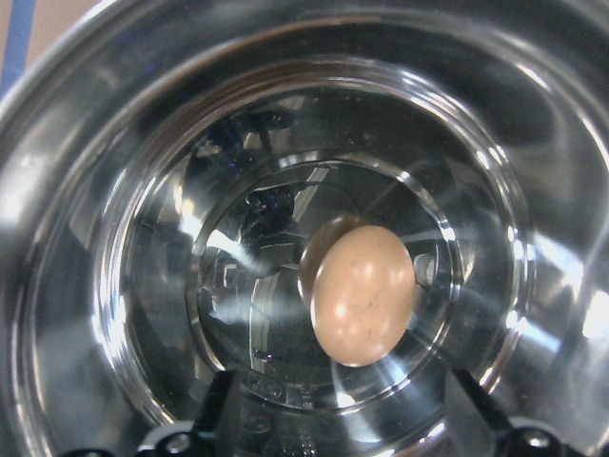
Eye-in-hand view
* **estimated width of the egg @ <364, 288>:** 4.6 centimetres
